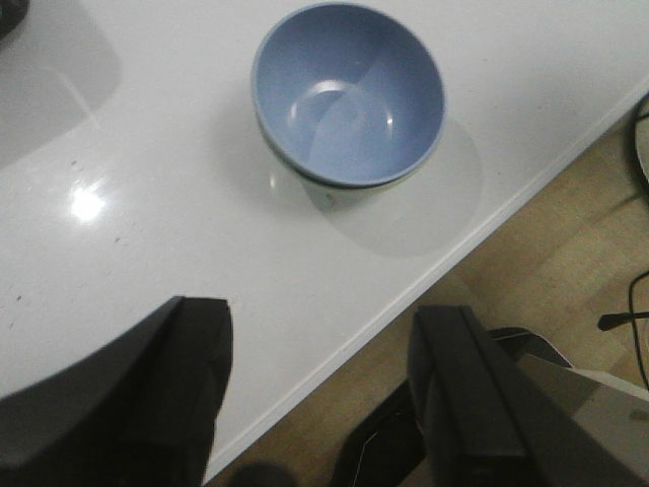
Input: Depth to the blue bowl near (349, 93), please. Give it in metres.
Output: 0.396 metres
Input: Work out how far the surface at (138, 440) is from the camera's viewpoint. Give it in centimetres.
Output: 7.7 centimetres
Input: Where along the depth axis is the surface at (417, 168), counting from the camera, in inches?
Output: 12.8 inches
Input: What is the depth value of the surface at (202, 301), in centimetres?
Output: 11.0 centimetres
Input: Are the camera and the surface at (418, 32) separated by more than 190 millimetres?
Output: yep
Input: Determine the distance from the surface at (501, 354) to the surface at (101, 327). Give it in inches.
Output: 12.5 inches
